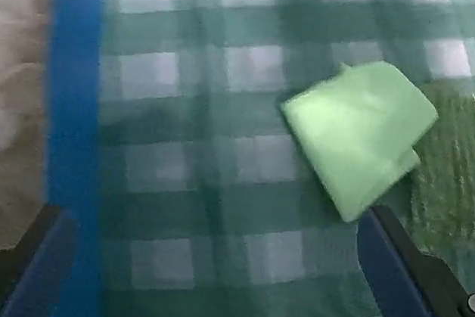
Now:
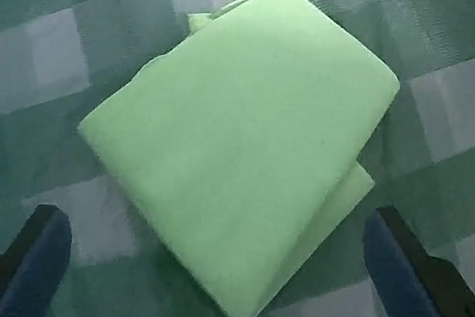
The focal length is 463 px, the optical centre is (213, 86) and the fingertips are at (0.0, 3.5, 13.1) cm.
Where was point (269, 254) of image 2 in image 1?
[368, 184]
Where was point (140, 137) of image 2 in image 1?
[316, 115]
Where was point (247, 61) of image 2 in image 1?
[369, 91]
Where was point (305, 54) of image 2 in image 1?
[397, 93]
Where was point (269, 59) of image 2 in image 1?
[380, 92]
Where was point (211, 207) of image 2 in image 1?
[345, 156]
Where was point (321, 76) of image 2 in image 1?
[403, 105]
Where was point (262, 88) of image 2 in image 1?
[375, 104]
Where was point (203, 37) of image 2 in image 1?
[350, 75]
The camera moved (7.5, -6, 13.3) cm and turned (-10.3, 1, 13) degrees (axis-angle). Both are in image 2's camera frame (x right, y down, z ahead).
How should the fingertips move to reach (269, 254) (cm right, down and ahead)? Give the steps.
Same point in image 1: (368, 184)
Lens distortion: noticeable, but triangulation still works here
With the camera's turn undone = (368, 184) rotated by (10.3, -1, -13) degrees = (365, 64)
Disparity in y = 64 - 254 = -190 px
Pixels from centre = 64 - 86 = -22 px
Depth = (focal length × move down - pixels from centre × move ahead) / disparity = (463 × (-6) - (-22) × 13.3) / (-190) = (-2778 - (-292.6)) / (-190) = -2485.4 / (-190) = 13.1 cm
Right of the camera ≈ 1.7 cm
Down from the camera ≈ 5.0 cm
Offset = (right, down, depth) - fingertips = (1.7, 5.0, 13.1) - (0.0, 3.5, 13.1) = (1.7, 1.5, 0.0) cm
Would the fingertips close on that exact spot? maybe
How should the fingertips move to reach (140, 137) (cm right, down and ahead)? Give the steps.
Same point in image 1: (316, 115)
Lens distortion: small
With the camera's turn undone = (316, 115) rotated by (10.3, -1, -13) degrees = (303, 9)
Disparity in x = 303 - 140 = 163 px
Pixels from centre = 303 - 213 = 90 px
Depth = (focal length × move right - pixels from centre × move ahead) / disparity = (463 × 7.5 - 90 × 13.3) / 163 = (3472.5 - 1197) / 163 = 2275.5 / 163 = 14.0 cm
Right of the camera = (x - centre x) × depth / focal length = (140 - 213) × 14.0 / 463 = -2.2 cm
Down from the camera = (y - centre y) × depth / focal length = (137 - 86) × 14.0 / 463 = 1.5 cm
Offset = (right, down, depth) - fingertips = (-2.2, 1.5, 14.0) - (0.0, 3.5, 13.1) = (-2.2, -2.0, 0.9) cm
Would the fingertips close on that exact spot? maybe
